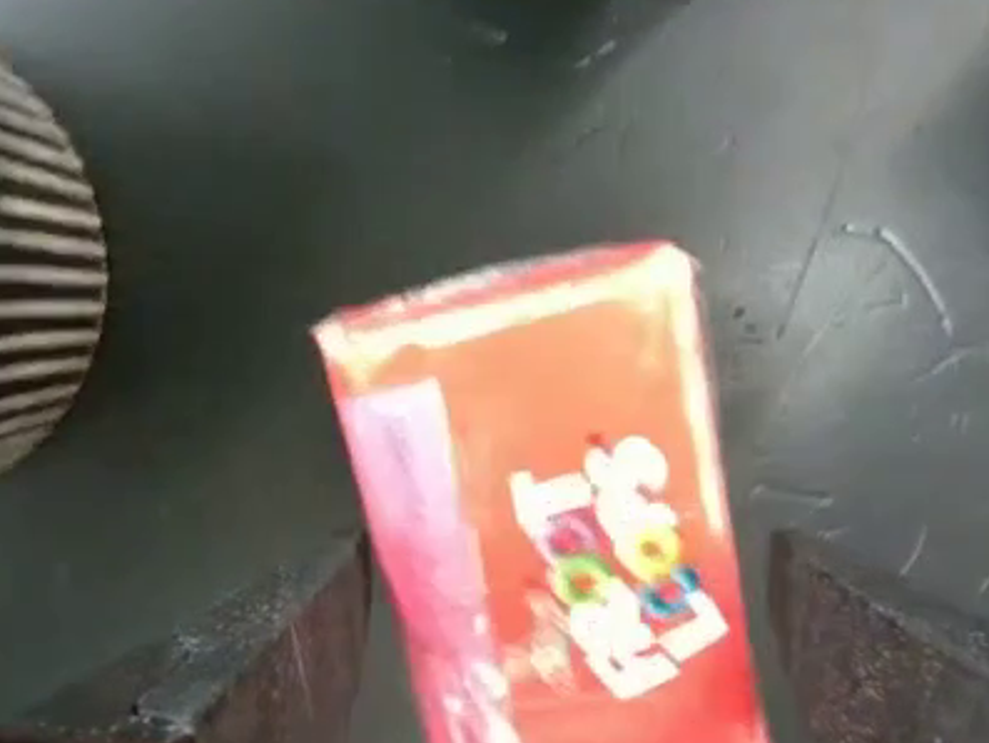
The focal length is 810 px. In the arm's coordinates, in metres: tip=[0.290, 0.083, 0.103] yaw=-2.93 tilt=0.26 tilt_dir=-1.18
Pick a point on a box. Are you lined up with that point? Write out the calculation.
Box: pixel (554, 537)
Spot straight below the gripper: (572, 559)
Gap right in the picture ≈ -0.003 m
Gap up in the picture ≈ 0.003 m
Picture right, in the arm's axes = (cos(yaw), sin(yaw)) = (cos(-2.93), sin(-2.93)) = (-0.978, -0.210)
Picture up, in the arm's axes = (-sin(yaw), cos(yaw)) = (0.210, -0.978)
Move = gap right * picture right + gap up * picture up = -0.003 * (-0.978, -0.210) + 0.003 * (0.210, -0.978) = (0.004, -0.002) m
New position = tip + move = (0.290, 0.083) + (0.004, -0.002) = (0.294, 0.081) m
Distance to move = sqrt(0.004^2 + (-0.002)^2) = 0.004 m
Lined up (within 0.02 m)? 0.004 < 0.02, so yes
